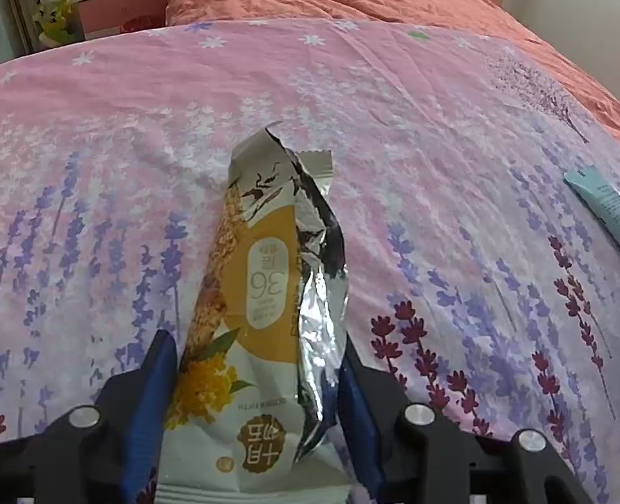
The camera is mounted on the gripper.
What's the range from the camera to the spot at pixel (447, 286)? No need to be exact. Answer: 6 in
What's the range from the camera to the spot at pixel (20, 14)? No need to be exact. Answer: 53 in
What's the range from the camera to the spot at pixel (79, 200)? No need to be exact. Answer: 6 in
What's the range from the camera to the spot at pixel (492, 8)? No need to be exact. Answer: 55 in
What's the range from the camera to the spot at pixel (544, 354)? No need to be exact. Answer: 5 in
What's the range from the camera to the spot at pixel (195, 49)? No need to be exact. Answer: 10 in
